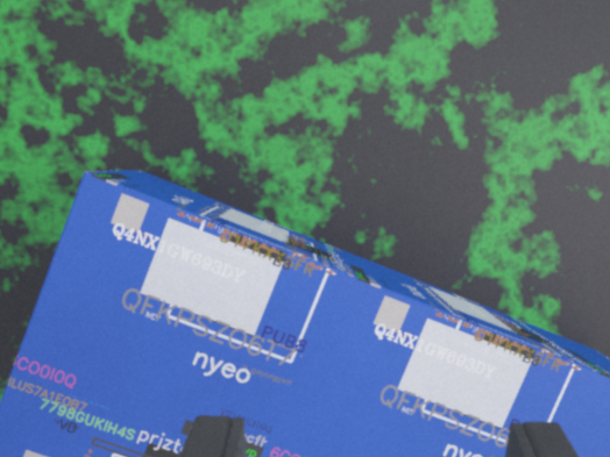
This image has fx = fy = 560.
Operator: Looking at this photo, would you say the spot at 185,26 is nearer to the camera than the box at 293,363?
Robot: No
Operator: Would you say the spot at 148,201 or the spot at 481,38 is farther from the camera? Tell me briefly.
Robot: The spot at 481,38 is the more distant one.
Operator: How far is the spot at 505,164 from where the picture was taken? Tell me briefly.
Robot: Maybe 10.7 inches.
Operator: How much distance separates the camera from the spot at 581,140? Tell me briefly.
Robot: That's 10.7 inches.
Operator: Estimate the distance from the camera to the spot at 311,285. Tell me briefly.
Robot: The depth is 8.0 inches.
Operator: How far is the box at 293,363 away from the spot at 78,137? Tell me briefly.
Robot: It comes to 5.9 inches.
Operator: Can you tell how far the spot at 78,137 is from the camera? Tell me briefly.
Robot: The camera is 10.5 inches from the spot at 78,137.
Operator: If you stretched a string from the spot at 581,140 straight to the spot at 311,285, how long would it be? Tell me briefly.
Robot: Roughly 6.4 inches in a straight line.
